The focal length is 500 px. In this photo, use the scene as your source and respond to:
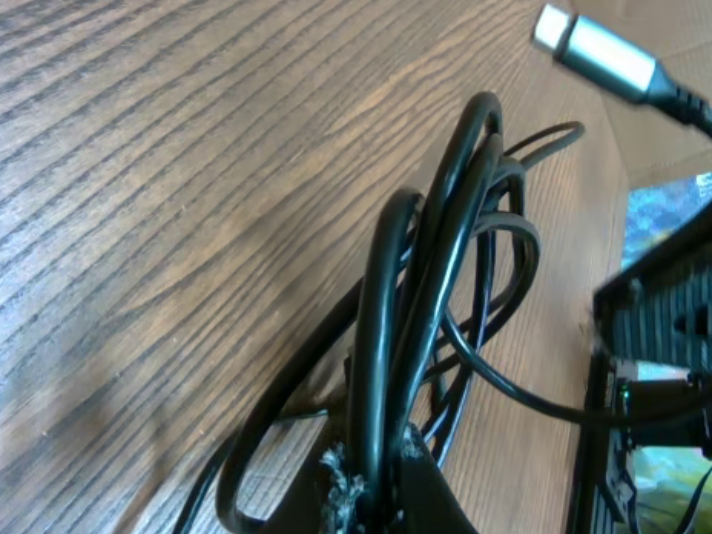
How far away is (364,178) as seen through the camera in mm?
272

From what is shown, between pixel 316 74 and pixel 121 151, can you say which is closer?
pixel 121 151

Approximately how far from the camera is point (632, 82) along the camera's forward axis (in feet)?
0.341

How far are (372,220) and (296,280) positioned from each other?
68mm

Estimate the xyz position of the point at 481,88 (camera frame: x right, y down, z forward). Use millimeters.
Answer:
(107, -152, 419)

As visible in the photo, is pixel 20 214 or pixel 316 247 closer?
pixel 20 214

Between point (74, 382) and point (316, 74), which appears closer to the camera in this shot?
point (74, 382)

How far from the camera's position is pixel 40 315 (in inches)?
5.68

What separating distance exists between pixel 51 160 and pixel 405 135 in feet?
0.680

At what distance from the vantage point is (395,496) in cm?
7.0

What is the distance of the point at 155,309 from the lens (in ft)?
0.558

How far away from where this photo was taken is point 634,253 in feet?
3.245

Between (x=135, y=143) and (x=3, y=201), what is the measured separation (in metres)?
0.046

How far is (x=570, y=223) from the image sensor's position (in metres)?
0.550

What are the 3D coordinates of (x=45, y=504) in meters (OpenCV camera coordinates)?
(-0.083, 0.064, 0.137)

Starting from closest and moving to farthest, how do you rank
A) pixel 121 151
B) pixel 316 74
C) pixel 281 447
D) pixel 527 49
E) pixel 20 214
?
pixel 20 214 → pixel 121 151 → pixel 281 447 → pixel 316 74 → pixel 527 49

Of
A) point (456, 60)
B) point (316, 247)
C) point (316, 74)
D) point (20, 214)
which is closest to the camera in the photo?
point (20, 214)

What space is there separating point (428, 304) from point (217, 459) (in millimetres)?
131

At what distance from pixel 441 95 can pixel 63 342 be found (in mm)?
297

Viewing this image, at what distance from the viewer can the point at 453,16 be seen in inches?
15.82

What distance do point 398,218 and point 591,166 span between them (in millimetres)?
694

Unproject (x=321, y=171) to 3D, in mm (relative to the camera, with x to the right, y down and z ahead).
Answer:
(-17, -47, 246)

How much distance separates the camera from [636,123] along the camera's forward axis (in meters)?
0.822
